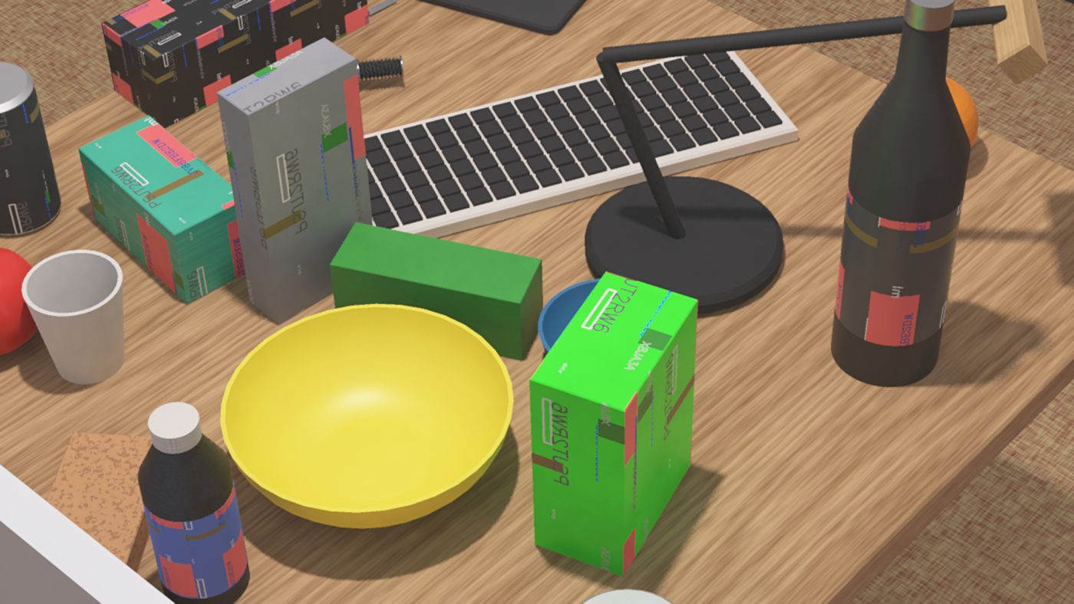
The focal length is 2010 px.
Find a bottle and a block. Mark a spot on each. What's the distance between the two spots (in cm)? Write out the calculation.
Bottle: at (902, 212), depth: about 129.9 cm
Block: at (443, 283), depth: about 141.2 cm
Gap in the image plane: about 30.5 cm
Depth gap = 141.2 - 129.9 = 11.3 cm
Distance = sqrt(gap in the image plane^2 + depth gap^2) = sqrt(30.5^2 + 11.3^2) = 32.5 cm
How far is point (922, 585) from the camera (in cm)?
205.0
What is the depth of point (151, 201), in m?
1.466
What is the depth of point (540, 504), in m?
1.276
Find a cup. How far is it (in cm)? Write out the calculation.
Position in the image: (83, 333)
Edge pixels: (71, 251), (75, 382)
Span in the image = sqrt((75 - 71)^2 + (382 - 251)^2) = 131 px
Actual span: about 9.3 cm
Distance from the camera = focal length * actual span / span in the image = 2010 * 9.3 / 131 = 142.7 cm
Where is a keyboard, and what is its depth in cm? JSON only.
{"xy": [566, 144], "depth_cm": 159.4}
